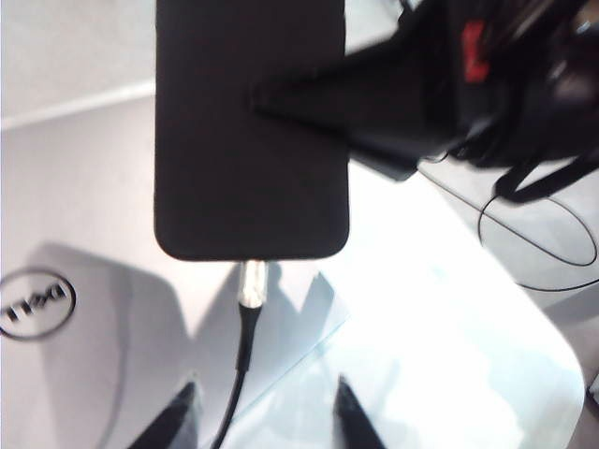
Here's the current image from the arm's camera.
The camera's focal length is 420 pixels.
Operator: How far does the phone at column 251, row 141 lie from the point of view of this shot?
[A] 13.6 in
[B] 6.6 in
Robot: B
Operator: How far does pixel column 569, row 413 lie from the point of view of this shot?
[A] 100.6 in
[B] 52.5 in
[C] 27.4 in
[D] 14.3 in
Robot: D
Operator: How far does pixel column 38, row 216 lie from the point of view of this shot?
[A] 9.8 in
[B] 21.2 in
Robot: A
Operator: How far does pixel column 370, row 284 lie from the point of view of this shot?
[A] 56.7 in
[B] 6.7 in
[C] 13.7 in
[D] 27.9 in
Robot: C
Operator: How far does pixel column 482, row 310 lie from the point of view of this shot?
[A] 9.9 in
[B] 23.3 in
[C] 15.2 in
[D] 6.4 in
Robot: C
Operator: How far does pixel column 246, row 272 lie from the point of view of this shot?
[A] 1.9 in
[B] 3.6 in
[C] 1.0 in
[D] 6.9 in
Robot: D
